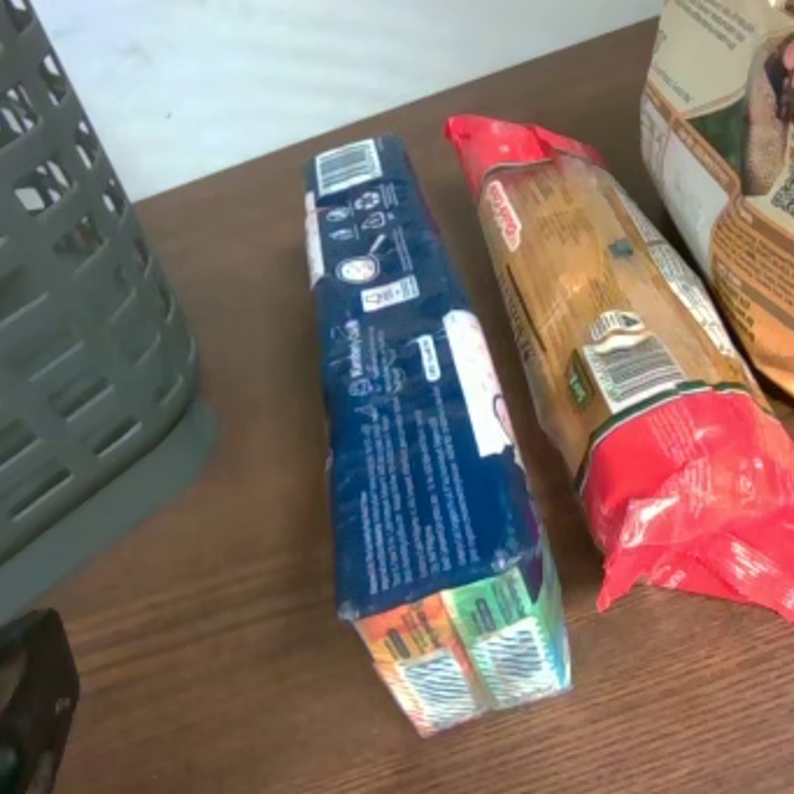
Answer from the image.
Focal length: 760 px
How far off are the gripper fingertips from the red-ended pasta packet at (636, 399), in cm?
16.3 centimeters
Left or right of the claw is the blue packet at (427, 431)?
Left
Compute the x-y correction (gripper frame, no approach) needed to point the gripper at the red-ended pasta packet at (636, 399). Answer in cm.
Right: 5.1 centimeters and down: 3.9 centimeters
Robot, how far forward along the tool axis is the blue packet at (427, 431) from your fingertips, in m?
0.126 meters
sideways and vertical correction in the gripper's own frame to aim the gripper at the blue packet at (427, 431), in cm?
Left: 1.6 centimeters and down: 3.8 centimeters
